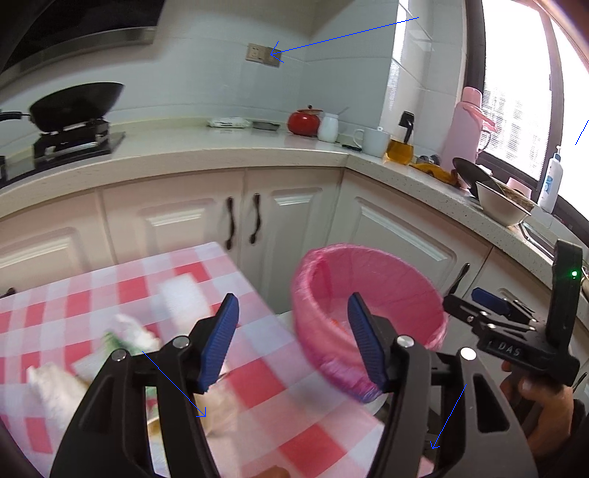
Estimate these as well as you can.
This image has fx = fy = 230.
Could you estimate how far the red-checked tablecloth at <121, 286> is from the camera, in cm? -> 30.1 cm
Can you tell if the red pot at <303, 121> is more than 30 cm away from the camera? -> yes
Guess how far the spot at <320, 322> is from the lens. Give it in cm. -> 24.7 cm
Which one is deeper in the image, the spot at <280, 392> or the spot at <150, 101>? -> the spot at <150, 101>
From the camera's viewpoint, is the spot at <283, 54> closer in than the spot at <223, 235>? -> no
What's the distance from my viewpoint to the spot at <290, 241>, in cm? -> 64.2 cm
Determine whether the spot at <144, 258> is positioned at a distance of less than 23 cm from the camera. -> no
